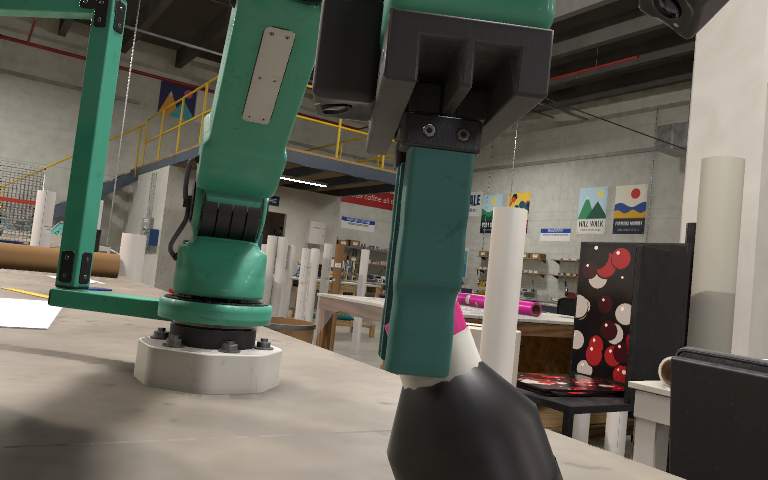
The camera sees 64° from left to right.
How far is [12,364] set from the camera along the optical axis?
0.743 m

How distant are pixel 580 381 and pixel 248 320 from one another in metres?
2.489

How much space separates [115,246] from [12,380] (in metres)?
14.206

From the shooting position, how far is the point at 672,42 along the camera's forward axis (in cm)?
1068.0

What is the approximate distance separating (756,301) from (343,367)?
331.1 centimetres

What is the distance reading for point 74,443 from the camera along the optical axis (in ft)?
1.560

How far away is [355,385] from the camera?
33.36 inches

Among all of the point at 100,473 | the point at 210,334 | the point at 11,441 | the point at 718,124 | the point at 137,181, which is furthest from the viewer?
the point at 137,181

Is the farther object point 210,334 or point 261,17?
point 210,334

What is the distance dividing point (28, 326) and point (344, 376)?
0.569 metres

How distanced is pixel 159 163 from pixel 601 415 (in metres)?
9.634

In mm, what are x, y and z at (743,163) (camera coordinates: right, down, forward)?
(1800, -383, 3097)

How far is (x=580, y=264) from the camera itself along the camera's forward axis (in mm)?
3306

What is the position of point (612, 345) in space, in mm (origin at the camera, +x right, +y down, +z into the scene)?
(1141, 527, 3087)

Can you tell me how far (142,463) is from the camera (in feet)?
1.467

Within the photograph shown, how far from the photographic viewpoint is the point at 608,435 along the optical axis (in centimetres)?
379.6

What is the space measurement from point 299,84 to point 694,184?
147.58 inches

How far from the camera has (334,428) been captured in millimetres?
605

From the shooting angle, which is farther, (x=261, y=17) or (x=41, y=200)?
(x=41, y=200)

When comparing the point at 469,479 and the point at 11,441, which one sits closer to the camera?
the point at 469,479

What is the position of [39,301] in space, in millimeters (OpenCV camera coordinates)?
(-833, 149, 1495)

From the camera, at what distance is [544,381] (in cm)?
277.3

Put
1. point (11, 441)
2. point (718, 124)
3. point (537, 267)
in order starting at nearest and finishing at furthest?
point (11, 441) < point (718, 124) < point (537, 267)
